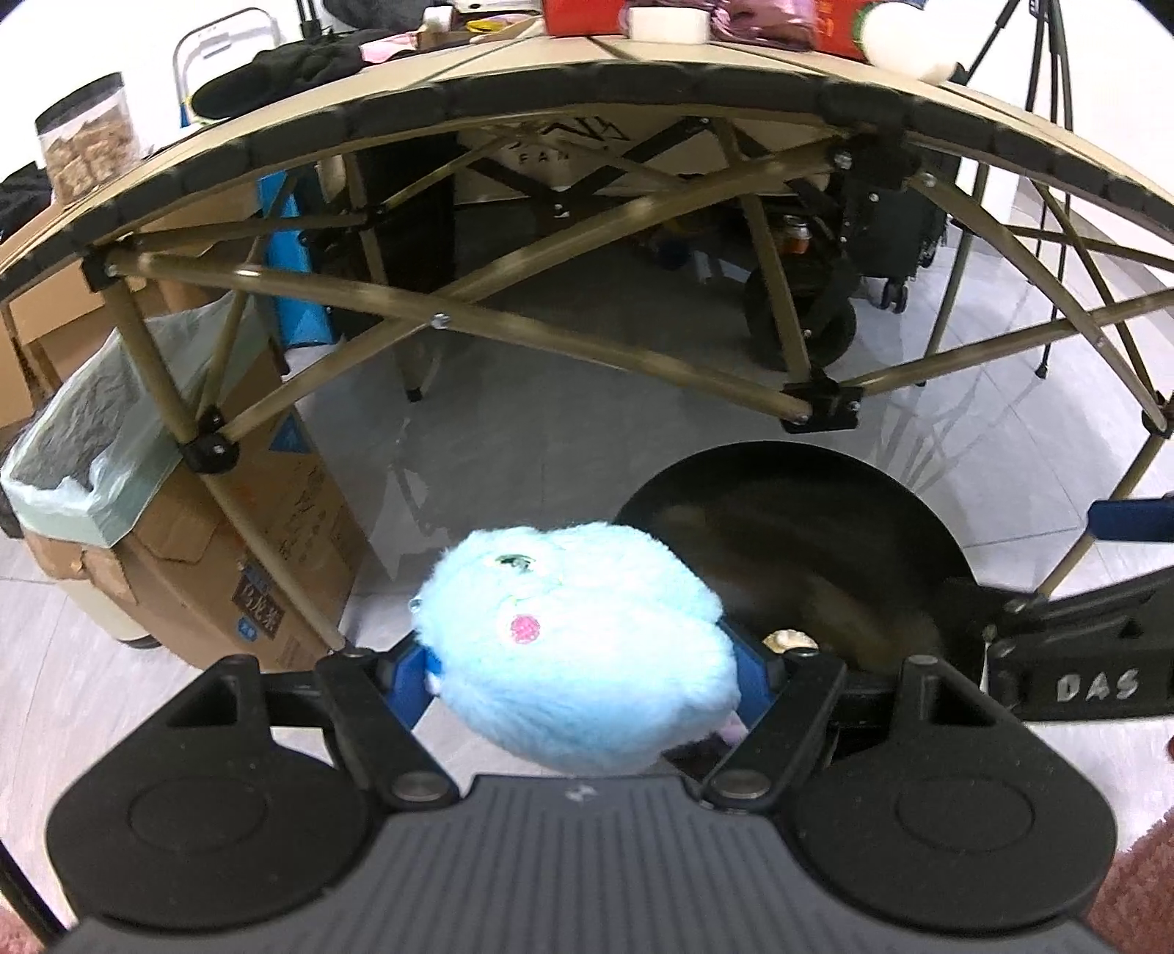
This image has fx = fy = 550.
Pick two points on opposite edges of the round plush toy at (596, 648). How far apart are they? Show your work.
Real size ~ 6.7 cm
Edges: (432, 658), (730, 641)
Size in pixels = sqrt((730 - 432)**2 + (658 - 641)**2) = 298 px
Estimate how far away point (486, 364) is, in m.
0.868
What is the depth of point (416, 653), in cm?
11.3
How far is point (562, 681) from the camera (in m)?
0.105
